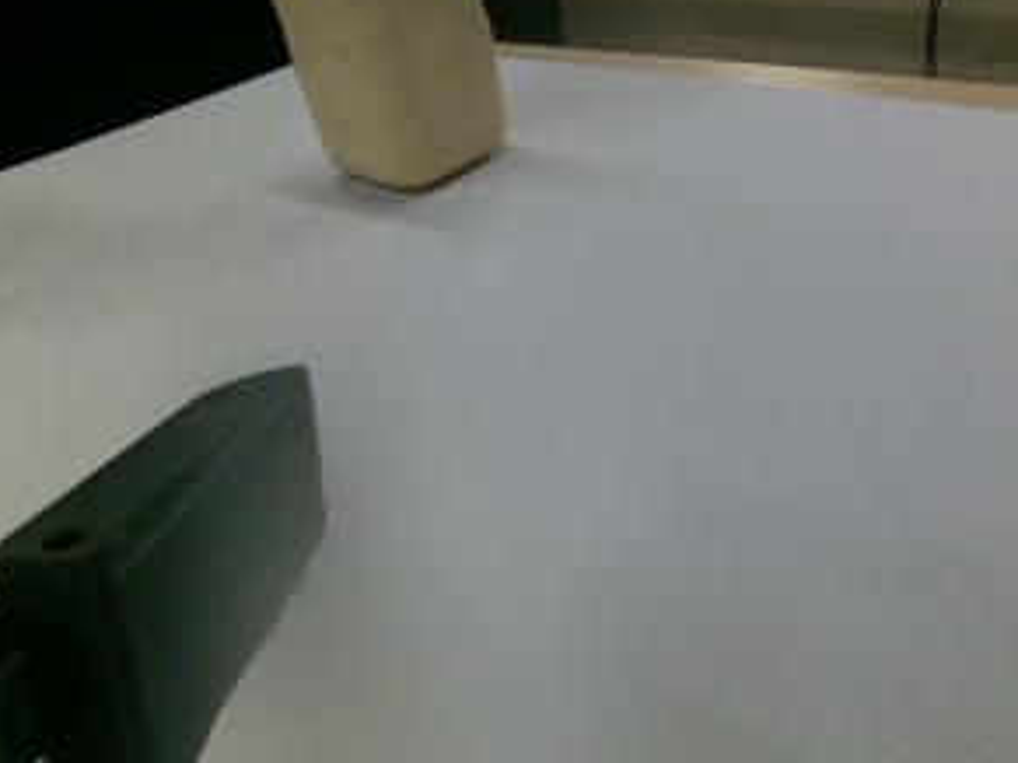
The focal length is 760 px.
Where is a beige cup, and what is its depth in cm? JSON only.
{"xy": [383, 15], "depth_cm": 33.6}
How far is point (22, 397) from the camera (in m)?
0.28
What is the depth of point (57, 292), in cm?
34.4
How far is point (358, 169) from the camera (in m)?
0.40
